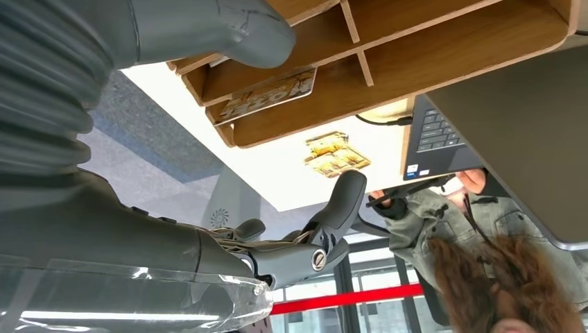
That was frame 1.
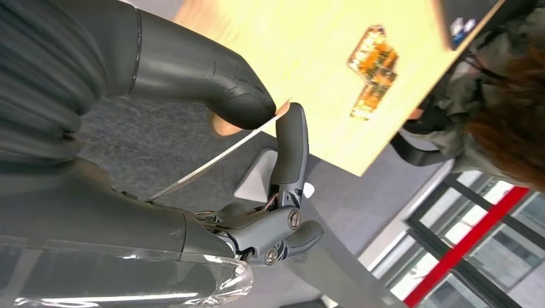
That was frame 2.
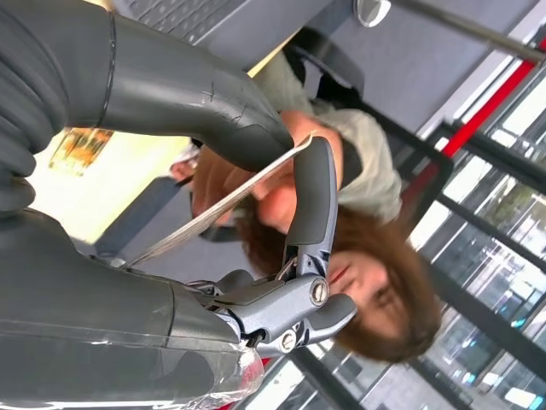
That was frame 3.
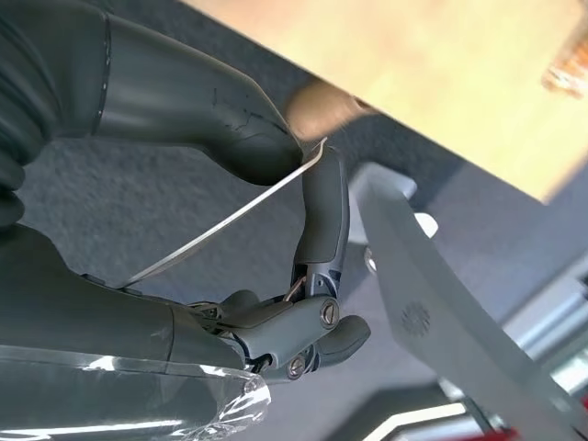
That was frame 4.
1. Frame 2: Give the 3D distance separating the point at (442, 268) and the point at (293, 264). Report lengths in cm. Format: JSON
{"estimate_cm": 64.8}
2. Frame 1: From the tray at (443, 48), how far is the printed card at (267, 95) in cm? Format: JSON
{"estimate_cm": 10.6}
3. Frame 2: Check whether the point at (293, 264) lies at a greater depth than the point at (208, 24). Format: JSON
{"estimate": true}
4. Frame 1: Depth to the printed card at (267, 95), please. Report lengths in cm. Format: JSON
{"estimate_cm": 16.0}
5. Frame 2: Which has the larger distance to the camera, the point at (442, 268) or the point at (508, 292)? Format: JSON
{"estimate": "point at (508, 292)"}
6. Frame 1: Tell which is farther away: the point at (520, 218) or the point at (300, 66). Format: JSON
{"estimate": "point at (520, 218)"}
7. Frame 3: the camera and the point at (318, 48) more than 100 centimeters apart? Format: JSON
{"estimate": false}
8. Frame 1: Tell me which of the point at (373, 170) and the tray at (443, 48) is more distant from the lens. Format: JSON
{"estimate": "point at (373, 170)"}
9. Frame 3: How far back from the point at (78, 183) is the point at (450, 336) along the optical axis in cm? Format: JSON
{"estimate_cm": 243.1}
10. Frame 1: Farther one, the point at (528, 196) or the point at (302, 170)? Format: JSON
{"estimate": "point at (302, 170)"}
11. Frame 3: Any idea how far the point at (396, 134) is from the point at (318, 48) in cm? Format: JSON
{"estimate_cm": 36.2}
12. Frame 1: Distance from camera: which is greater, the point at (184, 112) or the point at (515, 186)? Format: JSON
{"estimate": "point at (184, 112)"}
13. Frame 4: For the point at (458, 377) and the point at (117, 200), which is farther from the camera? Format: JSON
{"estimate": "point at (117, 200)"}
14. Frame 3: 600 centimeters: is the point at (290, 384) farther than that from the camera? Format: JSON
{"estimate": false}
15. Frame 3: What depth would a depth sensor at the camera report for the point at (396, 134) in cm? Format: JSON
{"estimate_cm": 104.4}
